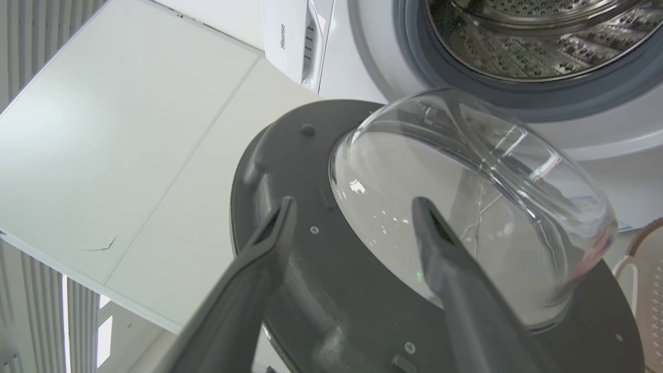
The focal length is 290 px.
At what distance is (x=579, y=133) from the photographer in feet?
1.442

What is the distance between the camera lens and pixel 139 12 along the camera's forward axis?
1455 millimetres

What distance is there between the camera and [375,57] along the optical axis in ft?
1.634

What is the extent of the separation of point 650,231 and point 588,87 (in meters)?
0.252

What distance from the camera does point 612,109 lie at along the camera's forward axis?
381 mm

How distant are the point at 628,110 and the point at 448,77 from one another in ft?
0.833

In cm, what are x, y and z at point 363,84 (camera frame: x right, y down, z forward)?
(5.8, -18.6, 54.0)

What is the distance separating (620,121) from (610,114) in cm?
2.0

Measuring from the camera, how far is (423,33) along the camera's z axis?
0.439m

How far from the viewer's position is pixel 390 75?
522mm

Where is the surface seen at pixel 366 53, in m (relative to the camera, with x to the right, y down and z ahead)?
(0.058, -0.220, 0.489)

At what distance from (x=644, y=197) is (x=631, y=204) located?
29 mm

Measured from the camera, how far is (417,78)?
50.2 centimetres

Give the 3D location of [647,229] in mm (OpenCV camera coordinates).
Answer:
(499, 68, 420)

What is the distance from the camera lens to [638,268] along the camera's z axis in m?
0.422

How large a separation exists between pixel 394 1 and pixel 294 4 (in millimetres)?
158

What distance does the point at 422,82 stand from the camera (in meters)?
0.504

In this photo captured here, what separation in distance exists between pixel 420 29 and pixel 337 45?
134 millimetres
